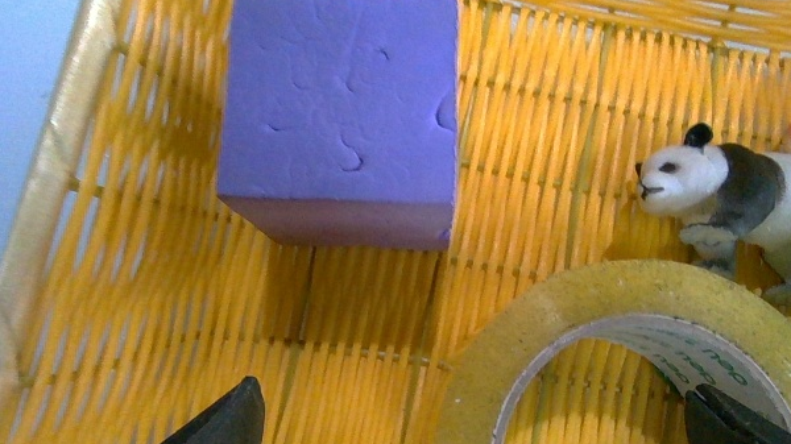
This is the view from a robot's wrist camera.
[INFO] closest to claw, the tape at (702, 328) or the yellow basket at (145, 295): the tape
